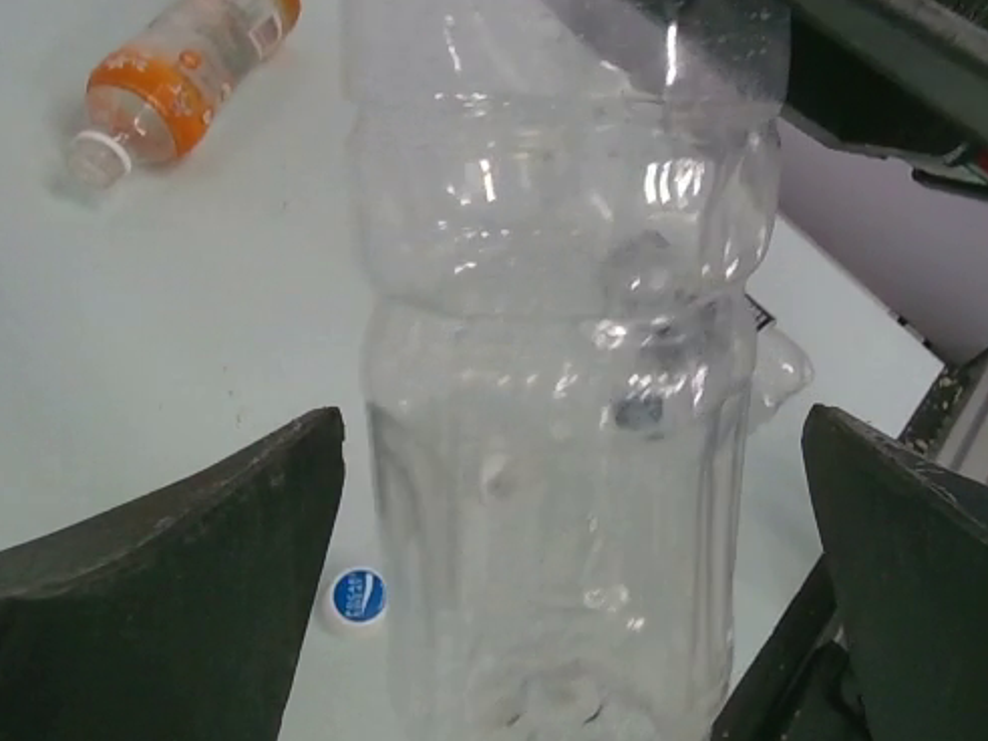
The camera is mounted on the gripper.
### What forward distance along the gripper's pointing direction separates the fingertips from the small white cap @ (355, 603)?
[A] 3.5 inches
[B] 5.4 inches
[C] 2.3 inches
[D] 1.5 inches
[C]

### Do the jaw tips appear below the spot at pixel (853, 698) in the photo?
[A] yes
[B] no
[B]

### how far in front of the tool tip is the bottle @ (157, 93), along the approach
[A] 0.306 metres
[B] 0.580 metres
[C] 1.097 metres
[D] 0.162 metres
[A]

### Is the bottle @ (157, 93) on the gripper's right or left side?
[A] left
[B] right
[A]

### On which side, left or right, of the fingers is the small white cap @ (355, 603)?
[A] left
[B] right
[A]

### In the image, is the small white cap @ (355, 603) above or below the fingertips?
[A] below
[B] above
[A]

